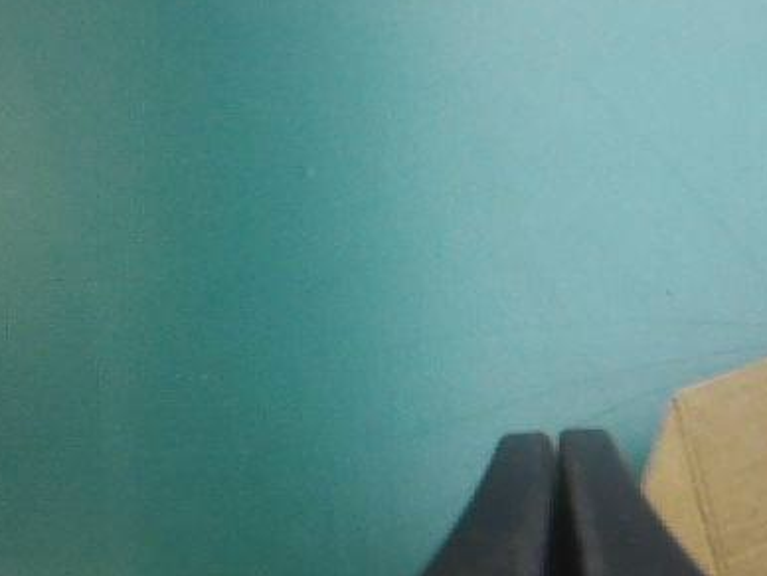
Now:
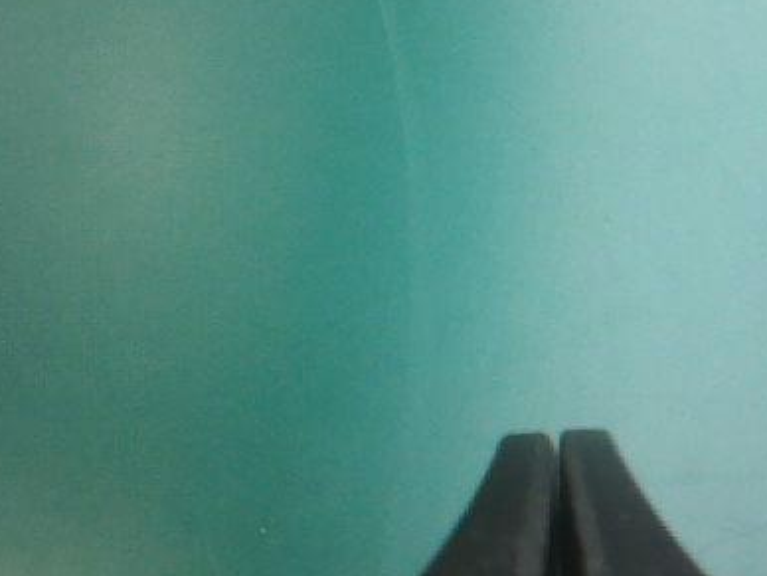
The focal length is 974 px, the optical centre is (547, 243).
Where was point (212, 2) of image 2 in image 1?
out of view
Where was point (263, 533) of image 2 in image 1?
out of view
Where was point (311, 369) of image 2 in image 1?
out of view
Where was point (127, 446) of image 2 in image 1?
out of view
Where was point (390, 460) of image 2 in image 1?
[89, 487]
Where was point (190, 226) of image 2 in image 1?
out of view
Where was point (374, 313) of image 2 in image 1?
[41, 332]
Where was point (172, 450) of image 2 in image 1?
out of view
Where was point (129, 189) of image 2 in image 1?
out of view
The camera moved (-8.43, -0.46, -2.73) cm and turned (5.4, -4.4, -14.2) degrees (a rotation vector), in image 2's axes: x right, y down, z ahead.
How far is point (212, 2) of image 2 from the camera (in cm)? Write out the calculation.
Same point in image 1: out of view, so can't triangulate
Estimated depth ≈ 41.2 cm
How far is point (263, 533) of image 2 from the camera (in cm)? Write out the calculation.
Same point in image 1: out of view, so can't triangulate
Estimated depth ≈ 32.9 cm
